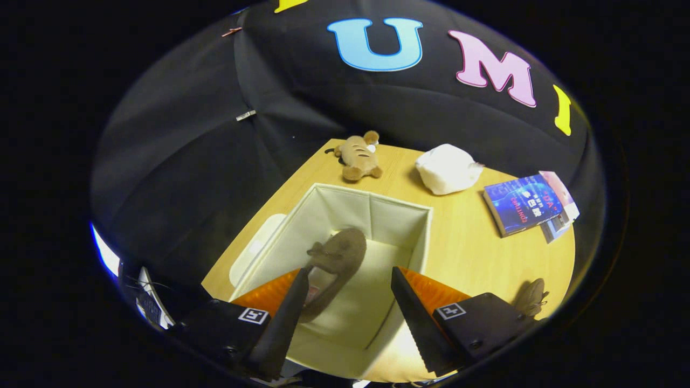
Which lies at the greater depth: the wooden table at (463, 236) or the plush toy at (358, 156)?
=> the plush toy
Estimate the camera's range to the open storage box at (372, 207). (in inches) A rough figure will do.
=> around 10 in
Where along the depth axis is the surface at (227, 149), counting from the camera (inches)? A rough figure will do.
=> around 24 in
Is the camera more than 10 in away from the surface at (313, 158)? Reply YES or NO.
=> YES
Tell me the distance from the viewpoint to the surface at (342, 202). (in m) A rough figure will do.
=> around 0.28 m
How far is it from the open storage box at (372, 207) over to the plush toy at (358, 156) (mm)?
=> around 281 mm
